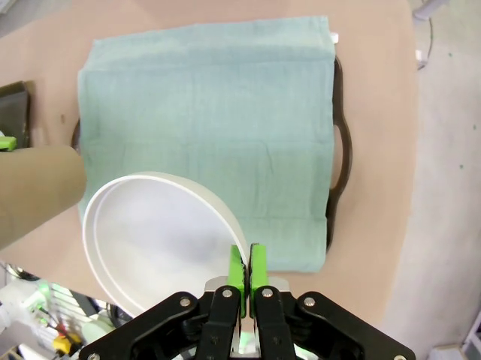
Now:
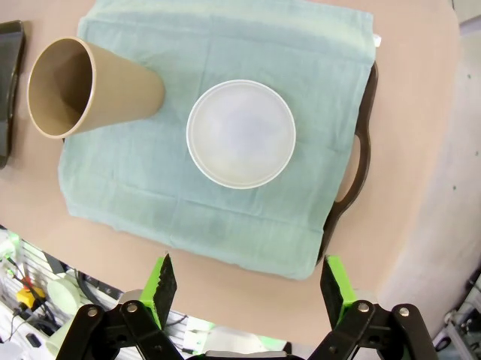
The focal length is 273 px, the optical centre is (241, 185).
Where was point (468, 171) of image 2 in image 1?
[471, 146]
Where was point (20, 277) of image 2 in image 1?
[54, 325]
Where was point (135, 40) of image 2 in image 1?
[129, 83]
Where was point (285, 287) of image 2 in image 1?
[304, 281]
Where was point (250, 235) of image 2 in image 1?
[261, 236]
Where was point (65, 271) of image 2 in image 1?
[98, 312]
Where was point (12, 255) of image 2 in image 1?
[44, 305]
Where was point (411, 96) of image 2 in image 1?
[378, 79]
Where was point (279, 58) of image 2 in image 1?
[254, 74]
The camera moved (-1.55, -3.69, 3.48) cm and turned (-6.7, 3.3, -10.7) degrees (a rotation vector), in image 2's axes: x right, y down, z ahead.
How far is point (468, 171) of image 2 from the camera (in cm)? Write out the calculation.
In image 1: (471, 146)
Lens distortion: too large to triangulate
Depth by eye ≈ 112.5 cm
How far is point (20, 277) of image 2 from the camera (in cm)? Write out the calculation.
In image 1: (54, 325)
Lens distortion: too large to triangulate
Depth by eye ≈ 63.9 cm
